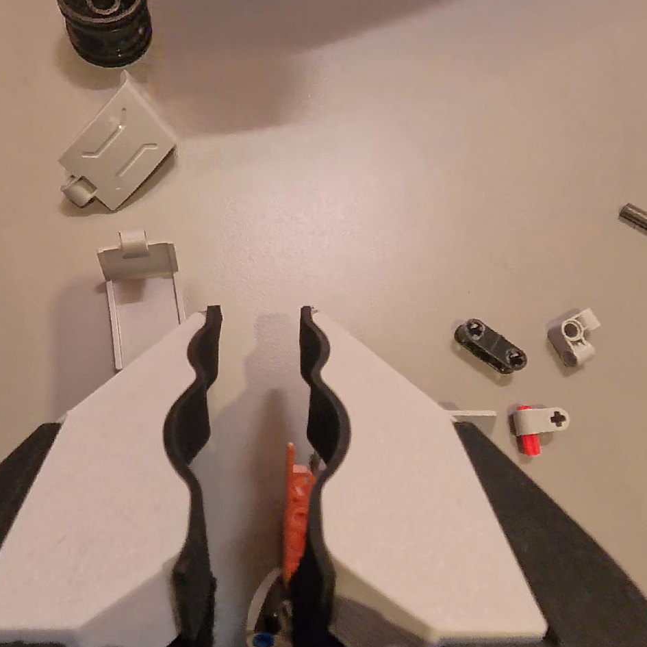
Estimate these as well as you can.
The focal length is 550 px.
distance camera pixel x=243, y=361 About 17.9 cm from the camera.
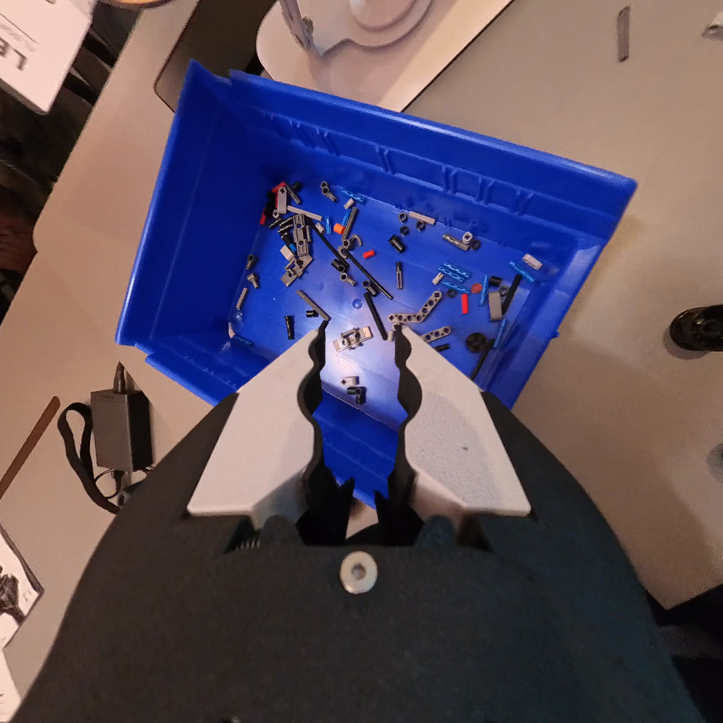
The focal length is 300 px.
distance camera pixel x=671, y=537 About 22.8 cm from the camera.
